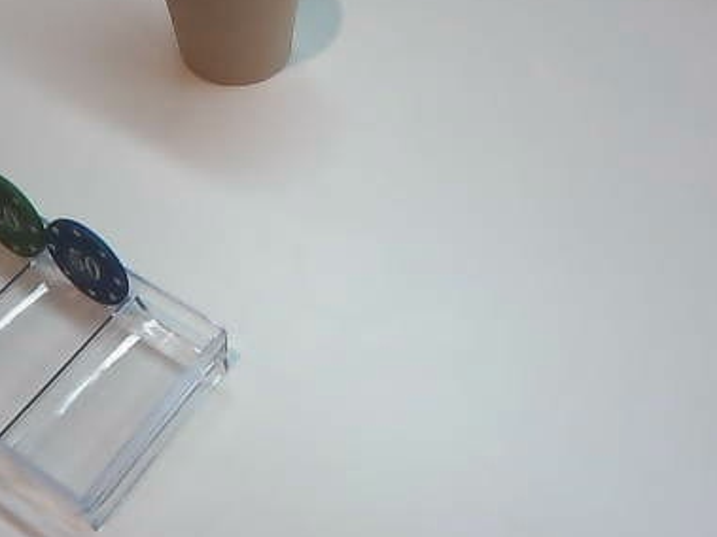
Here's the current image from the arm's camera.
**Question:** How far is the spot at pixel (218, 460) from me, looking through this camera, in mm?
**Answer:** 290 mm.

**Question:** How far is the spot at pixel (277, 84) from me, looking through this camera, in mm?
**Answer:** 393 mm.

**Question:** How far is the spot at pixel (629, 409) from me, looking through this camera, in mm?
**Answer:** 313 mm.

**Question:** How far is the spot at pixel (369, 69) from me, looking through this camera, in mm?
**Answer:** 402 mm.

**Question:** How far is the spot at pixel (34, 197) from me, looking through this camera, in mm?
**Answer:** 346 mm.

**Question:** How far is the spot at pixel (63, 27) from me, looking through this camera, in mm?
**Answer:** 404 mm.

